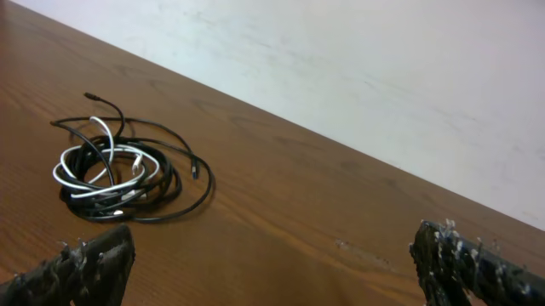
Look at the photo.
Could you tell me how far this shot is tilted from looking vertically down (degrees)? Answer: 60
